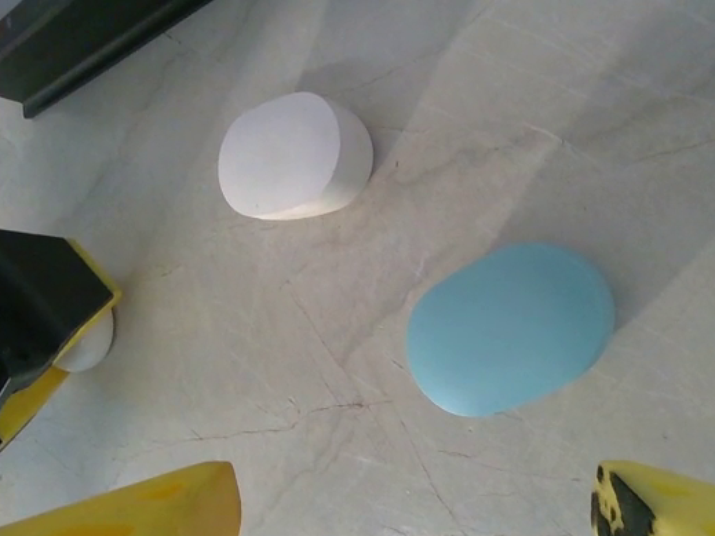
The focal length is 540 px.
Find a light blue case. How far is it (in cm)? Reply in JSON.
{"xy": [511, 327], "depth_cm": 14.3}
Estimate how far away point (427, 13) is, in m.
0.184
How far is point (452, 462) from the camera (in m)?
0.181
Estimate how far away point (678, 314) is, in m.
0.145
